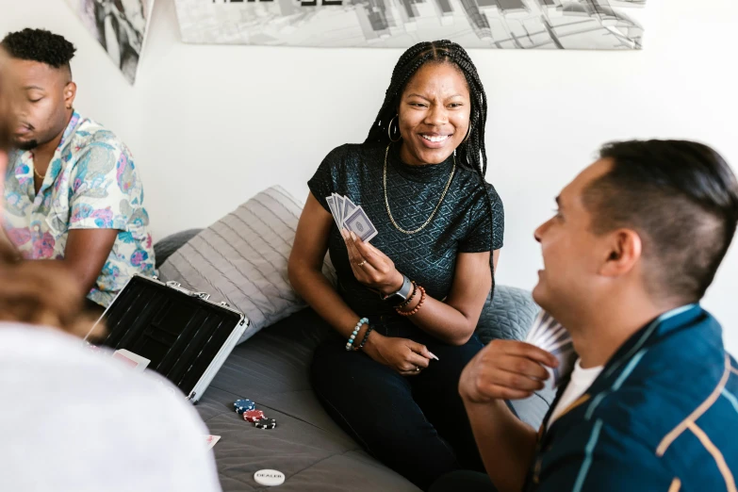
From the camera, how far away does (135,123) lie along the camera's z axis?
326 centimetres

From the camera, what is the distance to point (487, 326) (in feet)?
7.31

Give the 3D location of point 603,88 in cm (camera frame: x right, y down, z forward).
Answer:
(79, -53, 233)

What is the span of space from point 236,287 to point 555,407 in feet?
4.37

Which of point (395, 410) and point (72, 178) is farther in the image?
point (72, 178)

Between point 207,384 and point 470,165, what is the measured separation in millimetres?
1010

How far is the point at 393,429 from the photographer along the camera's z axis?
66.0 inches

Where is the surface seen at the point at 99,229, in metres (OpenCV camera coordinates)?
(-0.81, -0.05, 2.07)

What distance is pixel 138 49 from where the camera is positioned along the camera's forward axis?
10.2ft

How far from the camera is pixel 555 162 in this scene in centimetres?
244

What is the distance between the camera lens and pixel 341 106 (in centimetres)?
277

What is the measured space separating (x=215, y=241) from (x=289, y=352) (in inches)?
20.0

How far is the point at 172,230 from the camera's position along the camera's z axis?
3.32 meters

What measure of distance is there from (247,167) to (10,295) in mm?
2329

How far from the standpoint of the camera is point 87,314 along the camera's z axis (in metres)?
2.13

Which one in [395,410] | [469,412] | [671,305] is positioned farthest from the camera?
[395,410]

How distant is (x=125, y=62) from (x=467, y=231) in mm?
1972

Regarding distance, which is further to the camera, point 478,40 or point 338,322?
point 478,40

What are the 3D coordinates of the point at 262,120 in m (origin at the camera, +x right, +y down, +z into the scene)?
(-0.46, -0.54, 2.96)

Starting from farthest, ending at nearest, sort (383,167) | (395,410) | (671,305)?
(383,167), (395,410), (671,305)

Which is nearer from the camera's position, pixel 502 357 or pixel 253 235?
pixel 502 357

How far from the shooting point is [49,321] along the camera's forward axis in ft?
2.52

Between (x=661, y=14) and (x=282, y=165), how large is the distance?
1.55 metres
